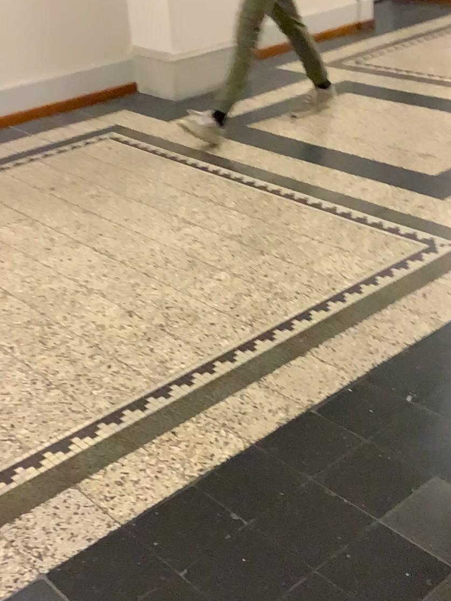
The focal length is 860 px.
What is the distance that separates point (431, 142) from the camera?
4145mm

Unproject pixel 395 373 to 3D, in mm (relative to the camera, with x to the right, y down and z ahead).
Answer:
(476, 203, 2404)

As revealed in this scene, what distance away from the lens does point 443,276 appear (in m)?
2.94

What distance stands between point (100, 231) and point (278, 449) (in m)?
1.63

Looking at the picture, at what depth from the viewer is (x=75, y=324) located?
111 inches

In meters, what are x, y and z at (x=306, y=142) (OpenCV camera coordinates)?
(0.40, -0.78, 4.22)

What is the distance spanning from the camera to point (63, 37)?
496 centimetres

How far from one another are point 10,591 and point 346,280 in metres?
1.60

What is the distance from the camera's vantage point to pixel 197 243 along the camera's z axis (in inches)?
130

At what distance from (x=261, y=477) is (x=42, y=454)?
0.57 meters

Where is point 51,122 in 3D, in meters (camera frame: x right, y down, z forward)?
(-0.98, -1.01, 4.86)

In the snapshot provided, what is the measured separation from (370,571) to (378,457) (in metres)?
0.37

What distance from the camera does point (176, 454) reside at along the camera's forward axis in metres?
2.16

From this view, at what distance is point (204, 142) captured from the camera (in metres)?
4.35

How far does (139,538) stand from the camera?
6.24 feet

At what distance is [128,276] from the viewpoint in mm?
3113
